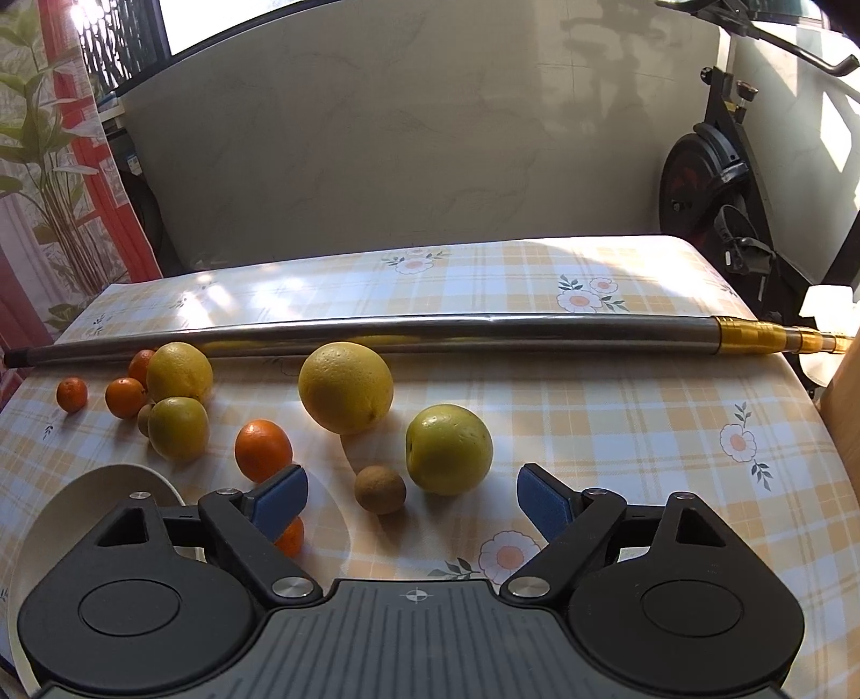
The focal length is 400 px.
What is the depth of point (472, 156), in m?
1.19
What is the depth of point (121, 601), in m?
0.04
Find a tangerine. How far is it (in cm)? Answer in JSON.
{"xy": [264, 449], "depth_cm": 22.1}
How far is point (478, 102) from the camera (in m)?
1.05
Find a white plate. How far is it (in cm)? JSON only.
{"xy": [92, 500], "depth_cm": 21.8}
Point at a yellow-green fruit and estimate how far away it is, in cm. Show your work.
Position in the image: (449, 449)
Opposite edges: (449, 404), (449, 496)
Apparent size = 496 - 404 = 92 px
True size ≈ 4.6 cm
Depth = focal length * true size / apparent size = 400 * 4.6 / 92 = 20.0 cm
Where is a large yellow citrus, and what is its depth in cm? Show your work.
Position in the image: (345, 387)
Opposite edges: (315, 350), (377, 423)
Apparent size = sqrt((377 - 315)^2 + (423 - 350)^2) = 96 px
True size ≈ 5.7 cm
Depth = focal length * true size / apparent size = 400 * 5.7 / 96 = 23.8 cm
